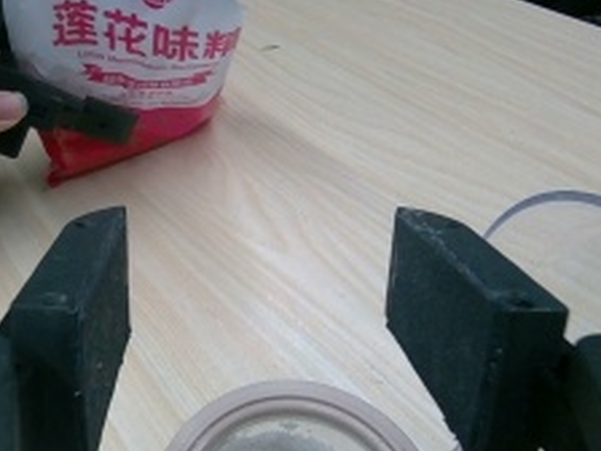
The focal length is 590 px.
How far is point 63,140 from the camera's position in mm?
353

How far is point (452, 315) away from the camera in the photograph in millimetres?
86

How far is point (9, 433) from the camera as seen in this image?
0.052 m

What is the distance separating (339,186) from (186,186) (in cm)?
9.9

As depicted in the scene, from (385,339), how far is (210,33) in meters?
0.196

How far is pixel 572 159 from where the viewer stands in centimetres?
40.0

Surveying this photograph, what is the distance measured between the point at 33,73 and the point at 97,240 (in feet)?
0.861

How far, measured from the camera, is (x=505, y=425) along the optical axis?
0.261ft

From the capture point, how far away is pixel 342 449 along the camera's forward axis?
0.573ft

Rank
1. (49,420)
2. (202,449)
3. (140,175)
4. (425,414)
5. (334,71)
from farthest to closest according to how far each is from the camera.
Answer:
(334,71) > (140,175) > (425,414) > (202,449) > (49,420)

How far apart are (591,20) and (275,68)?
1.618 metres

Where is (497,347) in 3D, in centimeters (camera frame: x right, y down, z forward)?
(2.4, 1.5, 7.6)

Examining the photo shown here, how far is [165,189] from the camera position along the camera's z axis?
0.376m

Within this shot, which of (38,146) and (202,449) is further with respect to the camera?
(38,146)

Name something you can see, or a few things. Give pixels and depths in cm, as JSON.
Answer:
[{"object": "bag", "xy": [114, 14], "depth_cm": 29.6}]

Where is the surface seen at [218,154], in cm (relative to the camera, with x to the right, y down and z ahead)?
(-5.7, -4.9, 40.2)

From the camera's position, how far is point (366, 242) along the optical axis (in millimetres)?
345

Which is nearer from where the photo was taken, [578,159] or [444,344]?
[444,344]
